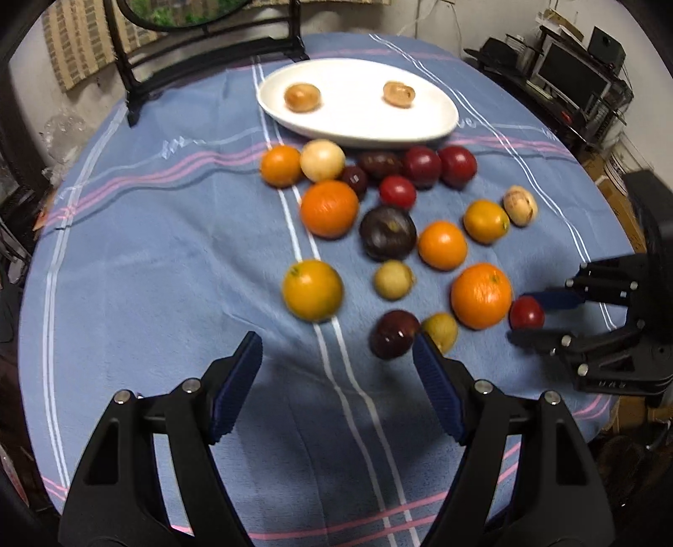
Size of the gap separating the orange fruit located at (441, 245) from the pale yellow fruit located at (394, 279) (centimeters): 1.9
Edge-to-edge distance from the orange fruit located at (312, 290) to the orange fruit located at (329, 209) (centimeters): 3.5
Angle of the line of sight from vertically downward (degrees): 25
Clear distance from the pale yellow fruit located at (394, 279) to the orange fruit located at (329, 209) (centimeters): 3.8
